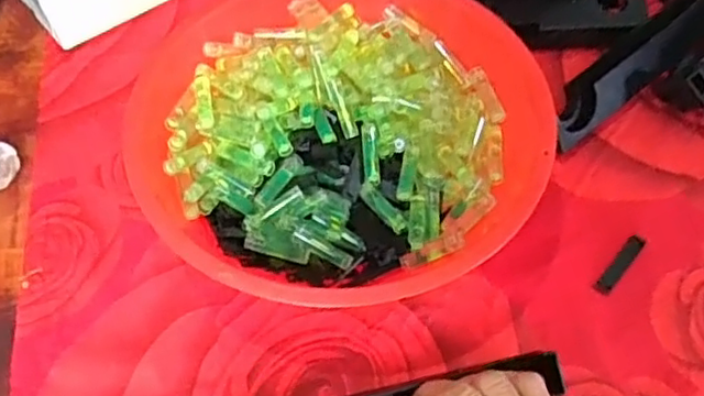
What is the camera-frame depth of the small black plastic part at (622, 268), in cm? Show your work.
Edge pixels: (640, 237), (599, 293)
Physical size across the line of sight ≈ 4.4 cm
Size in pixels = √((640 - 599)² + (293 - 237)²) = 69 px
Focal length ≈ 700 px
Distance = focal length × physical size / size in pixels = 700 × 4.4 / 69 = 44.6 cm
